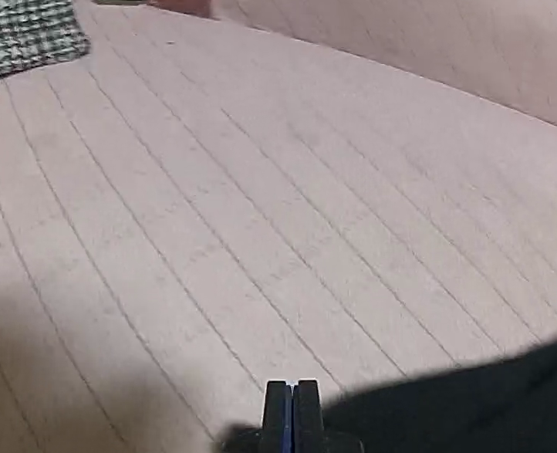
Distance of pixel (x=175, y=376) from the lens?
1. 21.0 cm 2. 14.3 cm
1. 21.0 cm
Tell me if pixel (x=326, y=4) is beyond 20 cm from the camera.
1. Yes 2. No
1. Yes
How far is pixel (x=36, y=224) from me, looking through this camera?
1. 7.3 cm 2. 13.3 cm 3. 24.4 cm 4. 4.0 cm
3. 24.4 cm
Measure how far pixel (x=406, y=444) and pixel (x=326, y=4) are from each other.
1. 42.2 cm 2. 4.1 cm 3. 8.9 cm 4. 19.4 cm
1. 42.2 cm
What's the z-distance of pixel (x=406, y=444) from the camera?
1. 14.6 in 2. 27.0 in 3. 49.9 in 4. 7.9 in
4. 7.9 in
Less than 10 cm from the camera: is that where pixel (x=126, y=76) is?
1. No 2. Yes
1. No
